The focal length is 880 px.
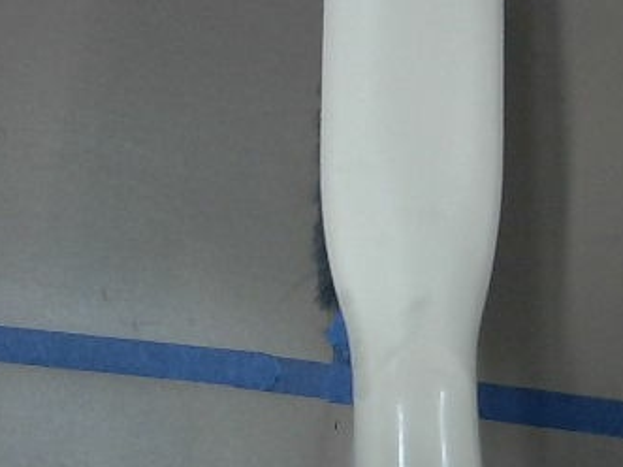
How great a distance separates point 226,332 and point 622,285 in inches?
4.36

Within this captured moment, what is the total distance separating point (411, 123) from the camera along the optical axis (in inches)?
6.67

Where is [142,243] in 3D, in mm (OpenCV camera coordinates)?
(-47, 3, 248)

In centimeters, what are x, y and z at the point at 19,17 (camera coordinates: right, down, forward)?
(-8.2, -6.1, 25.3)

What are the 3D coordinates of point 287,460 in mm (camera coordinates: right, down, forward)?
(-7, 63, 242)

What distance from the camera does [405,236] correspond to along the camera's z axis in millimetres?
165

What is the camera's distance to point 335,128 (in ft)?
0.577

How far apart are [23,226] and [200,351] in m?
0.061

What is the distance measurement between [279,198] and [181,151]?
0.100 ft

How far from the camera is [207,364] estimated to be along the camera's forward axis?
0.244 meters

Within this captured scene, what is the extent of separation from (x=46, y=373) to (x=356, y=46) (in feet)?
0.439

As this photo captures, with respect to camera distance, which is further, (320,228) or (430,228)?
(320,228)

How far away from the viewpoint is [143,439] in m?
0.245

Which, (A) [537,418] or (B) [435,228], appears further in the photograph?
(A) [537,418]

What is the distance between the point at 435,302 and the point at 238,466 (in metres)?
0.104

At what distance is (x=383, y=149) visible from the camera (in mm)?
169

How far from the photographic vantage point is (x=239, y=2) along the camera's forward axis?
9.83 inches

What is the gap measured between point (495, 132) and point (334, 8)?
1.67 inches

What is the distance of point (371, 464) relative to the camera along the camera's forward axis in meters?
0.157

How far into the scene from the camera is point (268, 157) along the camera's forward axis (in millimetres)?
247

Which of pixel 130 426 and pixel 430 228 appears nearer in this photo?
pixel 430 228
